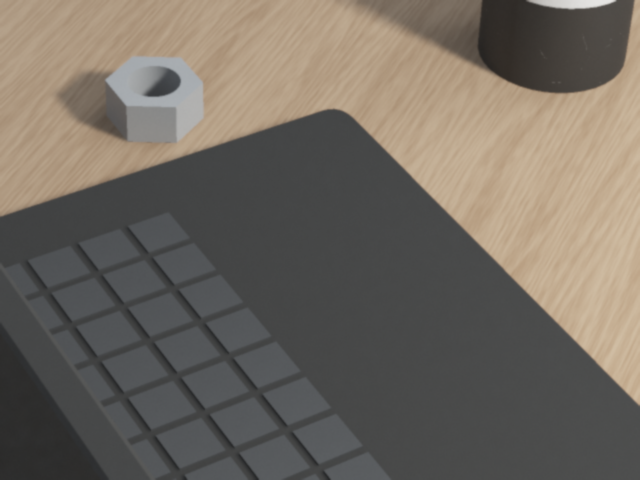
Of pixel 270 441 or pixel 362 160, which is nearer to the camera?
pixel 270 441

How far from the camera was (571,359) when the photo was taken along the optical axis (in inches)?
25.83

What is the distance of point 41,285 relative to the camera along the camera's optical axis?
675mm

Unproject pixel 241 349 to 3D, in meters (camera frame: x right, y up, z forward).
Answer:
(-0.026, -0.036, 0.654)

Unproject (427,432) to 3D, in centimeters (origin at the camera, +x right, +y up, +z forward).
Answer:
(3.4, -6.0, 62.8)

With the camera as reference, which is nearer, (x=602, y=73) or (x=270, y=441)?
(x=270, y=441)

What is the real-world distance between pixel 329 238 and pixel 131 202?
2.84 inches

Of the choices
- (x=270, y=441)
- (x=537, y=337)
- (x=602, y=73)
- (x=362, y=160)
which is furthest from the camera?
(x=602, y=73)

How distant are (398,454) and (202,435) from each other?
0.200 ft

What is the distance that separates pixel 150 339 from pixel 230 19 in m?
0.207

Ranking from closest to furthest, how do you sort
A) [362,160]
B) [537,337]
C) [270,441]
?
[270,441], [537,337], [362,160]

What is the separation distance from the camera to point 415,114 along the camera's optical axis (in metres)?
0.777

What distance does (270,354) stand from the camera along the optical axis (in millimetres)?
652

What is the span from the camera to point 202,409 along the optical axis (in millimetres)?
633

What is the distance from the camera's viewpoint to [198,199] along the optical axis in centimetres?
71.3

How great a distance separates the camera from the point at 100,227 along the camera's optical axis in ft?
2.296

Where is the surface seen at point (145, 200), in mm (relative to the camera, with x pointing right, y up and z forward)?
(-62, 14, 712)

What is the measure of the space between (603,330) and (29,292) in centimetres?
19.5

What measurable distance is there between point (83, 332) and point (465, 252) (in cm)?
13.6

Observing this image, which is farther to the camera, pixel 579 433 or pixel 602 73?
pixel 602 73

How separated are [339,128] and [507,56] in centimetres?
8.4

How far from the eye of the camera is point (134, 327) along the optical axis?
0.661 m

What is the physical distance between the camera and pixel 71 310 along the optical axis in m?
0.665
